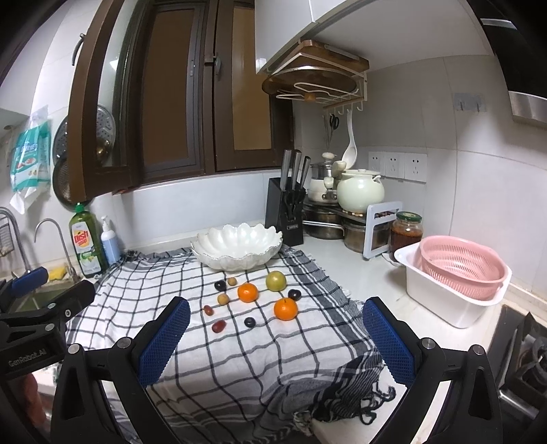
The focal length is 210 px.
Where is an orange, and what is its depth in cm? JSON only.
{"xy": [285, 309], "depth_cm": 37.6}
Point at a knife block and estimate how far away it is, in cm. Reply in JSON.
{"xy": [278, 214], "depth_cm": 68.9}
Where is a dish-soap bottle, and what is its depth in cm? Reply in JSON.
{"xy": [109, 239], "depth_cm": 55.2}
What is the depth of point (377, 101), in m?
0.598
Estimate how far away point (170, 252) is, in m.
0.693
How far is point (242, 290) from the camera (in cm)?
44.1
